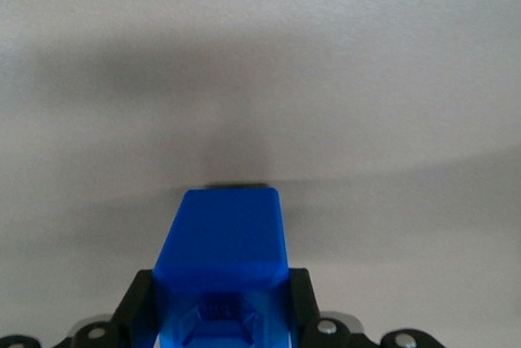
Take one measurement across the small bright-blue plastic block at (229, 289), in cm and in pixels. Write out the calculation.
True span ≈ 4.2 cm
Edge pixels: (156, 292), (287, 288)
Span in pixels = √((287 − 156)² + (292 − 288)²) = 131 px
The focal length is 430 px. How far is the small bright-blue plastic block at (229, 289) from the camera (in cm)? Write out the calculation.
Distance from the camera = focal length × true span ÷ span in pixels = 430 × 4.2 ÷ 131 = 13.8 cm
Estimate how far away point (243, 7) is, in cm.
19.7
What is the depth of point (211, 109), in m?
0.21
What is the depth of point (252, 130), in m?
0.21
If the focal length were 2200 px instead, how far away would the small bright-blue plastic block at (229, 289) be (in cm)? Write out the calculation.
Distance from the camera = focal length × true span ÷ span in pixels = 2200 × 4.2 ÷ 131 = 70.5 cm
